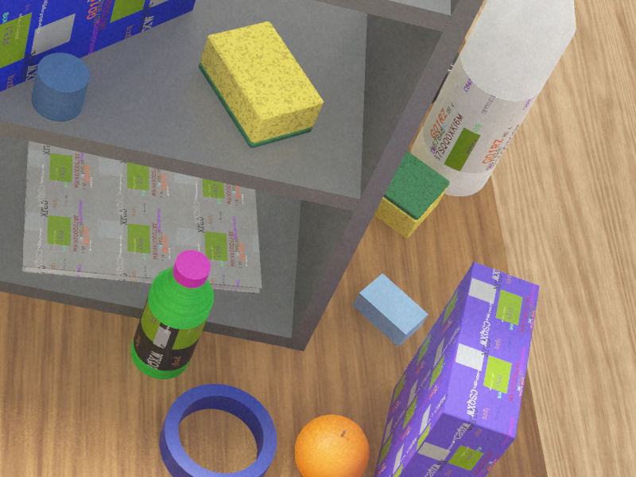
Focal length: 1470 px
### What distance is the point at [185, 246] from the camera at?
1.39 m, roughly.

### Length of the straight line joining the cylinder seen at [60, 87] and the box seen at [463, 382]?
Roughly 0.39 m in a straight line.

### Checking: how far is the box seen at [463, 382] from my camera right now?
Roughly 1.15 m from the viewpoint.

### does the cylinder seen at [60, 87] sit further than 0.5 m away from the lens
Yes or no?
yes

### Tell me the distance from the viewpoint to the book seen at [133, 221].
About 1.39 m.

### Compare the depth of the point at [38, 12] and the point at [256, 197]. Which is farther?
The point at [256, 197] sits farther back.

